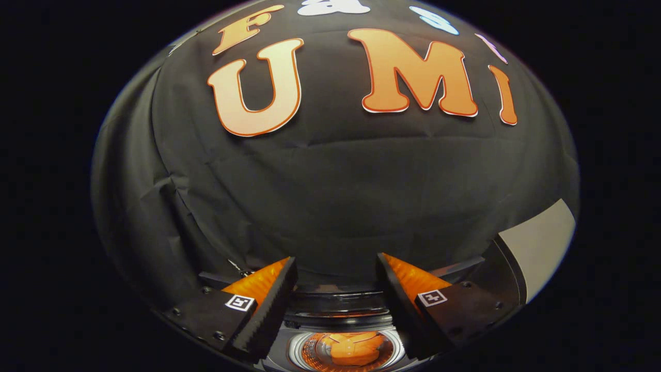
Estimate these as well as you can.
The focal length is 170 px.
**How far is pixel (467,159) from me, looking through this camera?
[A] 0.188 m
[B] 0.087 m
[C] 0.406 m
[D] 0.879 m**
C

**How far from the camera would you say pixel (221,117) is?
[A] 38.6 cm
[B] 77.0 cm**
A

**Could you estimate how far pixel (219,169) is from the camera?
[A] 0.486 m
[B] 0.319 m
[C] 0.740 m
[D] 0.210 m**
A

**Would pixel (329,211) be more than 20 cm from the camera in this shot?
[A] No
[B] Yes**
B

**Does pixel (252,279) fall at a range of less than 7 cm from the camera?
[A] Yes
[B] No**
B

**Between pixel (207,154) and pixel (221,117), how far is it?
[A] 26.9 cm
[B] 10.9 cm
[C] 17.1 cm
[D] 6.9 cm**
C

